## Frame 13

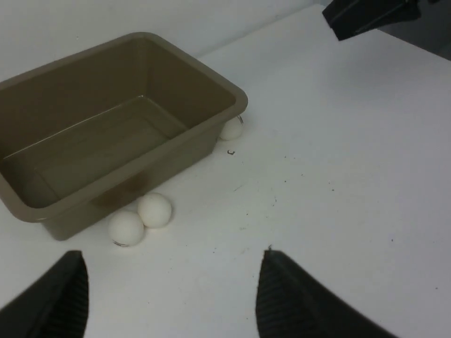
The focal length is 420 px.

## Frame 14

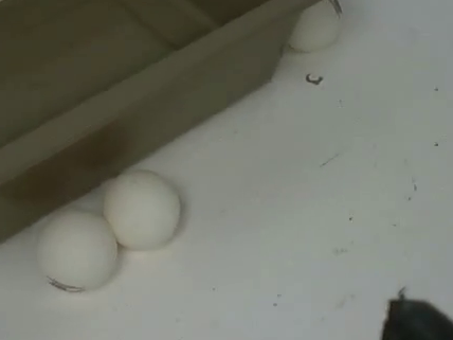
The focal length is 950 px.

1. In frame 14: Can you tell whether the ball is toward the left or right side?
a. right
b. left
b
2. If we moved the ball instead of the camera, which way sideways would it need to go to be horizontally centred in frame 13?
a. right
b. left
a
